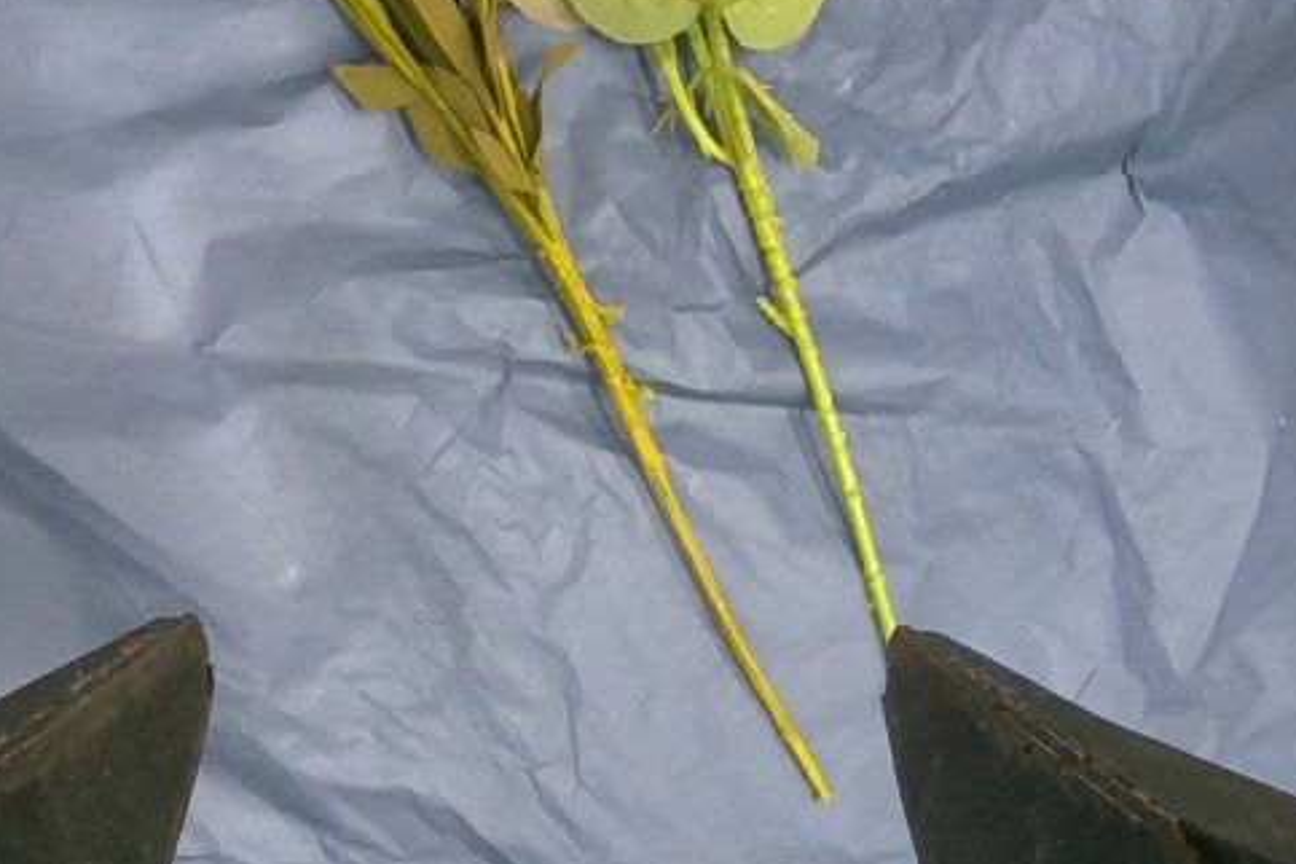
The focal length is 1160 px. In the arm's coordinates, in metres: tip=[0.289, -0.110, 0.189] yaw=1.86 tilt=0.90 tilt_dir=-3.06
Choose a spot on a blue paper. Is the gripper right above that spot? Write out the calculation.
Blue paper: pixel (116, 363)
Where the gripper would land: (387, 569)
Gap right in the image ≈ -0.070 m
Gap up in the image ≈ 0.053 m
Image right, in the arm's axes = (cos(yaw), sin(yaw)) = (cos(1.86), sin(1.86)) = (-0.285, 0.958)
Image up, in the arm's axes = (-sin(yaw), cos(yaw)) = (-0.958, -0.285)
Move = gap right · image right + gap up · image up = -0.070 · (-0.285, 0.958) + 0.053 · (-0.958, -0.285) = (-0.031, -0.082) m
New position = tip + move = (0.289, -0.110) + (-0.031, -0.082) = (0.258, -0.192) m
Distance to move = √((-0.031)² + (-0.082)²) = 0.088 m
Lined up (within 0.02 m)? 0.088 ≥ 0.02, so no
